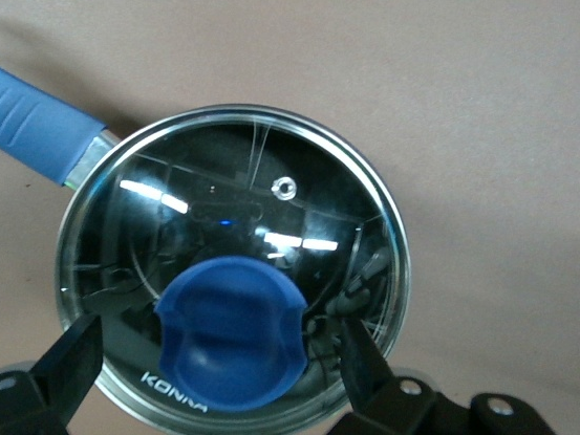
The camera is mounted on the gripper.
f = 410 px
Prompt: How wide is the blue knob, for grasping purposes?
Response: 0.053 metres

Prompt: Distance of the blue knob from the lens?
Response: 0.153 metres

